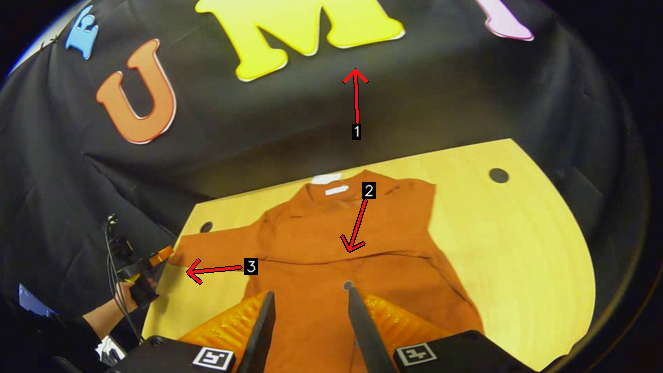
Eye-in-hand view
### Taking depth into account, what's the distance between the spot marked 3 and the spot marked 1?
74.0 cm

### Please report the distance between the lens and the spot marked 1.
41.2 cm

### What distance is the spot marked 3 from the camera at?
52.3 cm

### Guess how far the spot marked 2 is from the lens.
42.8 cm

